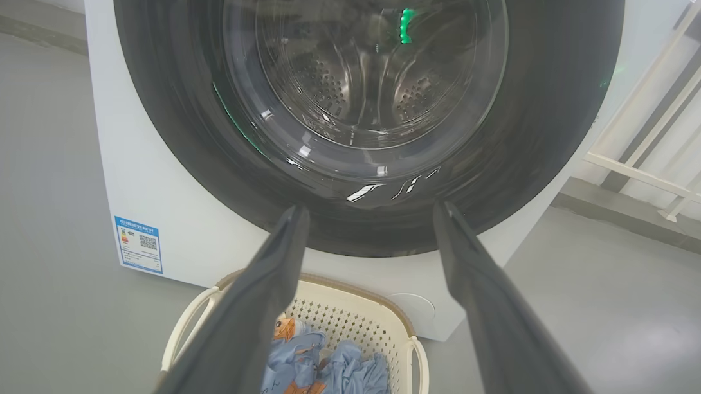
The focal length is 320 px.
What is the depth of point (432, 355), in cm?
60.7
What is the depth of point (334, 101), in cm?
41.2
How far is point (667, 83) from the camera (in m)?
1.262
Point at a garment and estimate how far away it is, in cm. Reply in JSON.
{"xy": [350, 375], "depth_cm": 42.8}
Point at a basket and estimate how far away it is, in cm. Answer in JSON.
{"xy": [342, 311], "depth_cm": 51.3}
